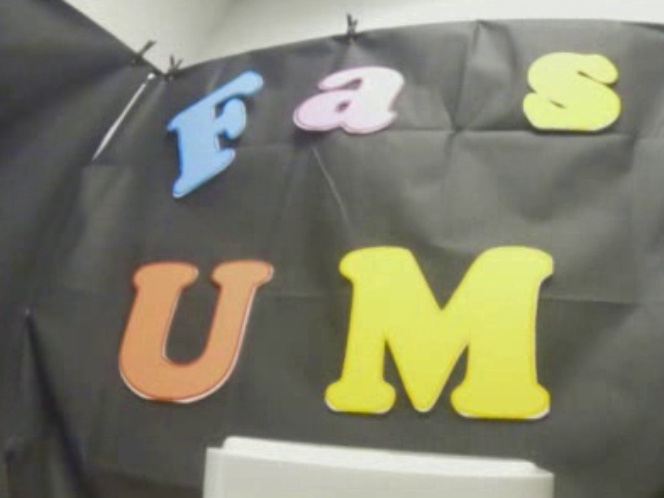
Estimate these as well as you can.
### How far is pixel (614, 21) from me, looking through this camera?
roughly 1.035 m

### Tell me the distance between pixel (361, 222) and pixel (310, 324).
roughly 0.218 m

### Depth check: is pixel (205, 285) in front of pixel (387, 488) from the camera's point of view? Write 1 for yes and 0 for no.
0

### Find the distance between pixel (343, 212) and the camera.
roughly 0.990 m

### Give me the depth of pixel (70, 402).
roughly 1.005 m

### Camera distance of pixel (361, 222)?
roughly 0.964 m

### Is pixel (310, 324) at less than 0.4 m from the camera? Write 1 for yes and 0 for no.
0

